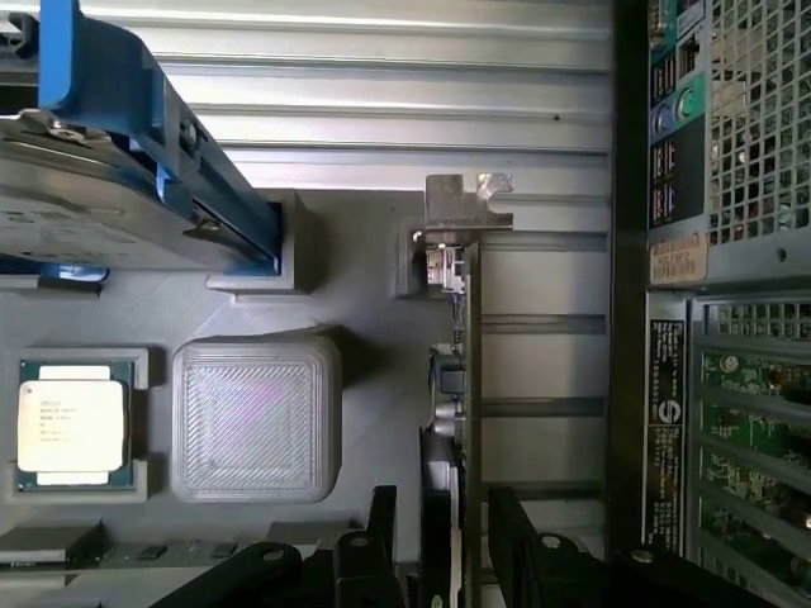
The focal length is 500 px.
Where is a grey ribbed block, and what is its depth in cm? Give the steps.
Pixel: (254, 411)
Edge pixels: (172, 417), (340, 417)
Apparent size = 340 - 172 = 168 px
True size ~ 2.8 cm
Distance = focal length * true size / apparent size = 500 * 2.8 / 168 = 8.3 cm
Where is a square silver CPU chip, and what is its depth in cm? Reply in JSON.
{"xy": [74, 426], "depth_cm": 20.2}
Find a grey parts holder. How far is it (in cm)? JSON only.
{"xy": [344, 272], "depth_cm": 22.7}
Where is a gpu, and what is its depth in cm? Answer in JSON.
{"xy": [459, 379], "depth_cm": 15.6}
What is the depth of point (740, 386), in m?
0.218
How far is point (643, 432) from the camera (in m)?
0.221
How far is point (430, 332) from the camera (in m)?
0.228
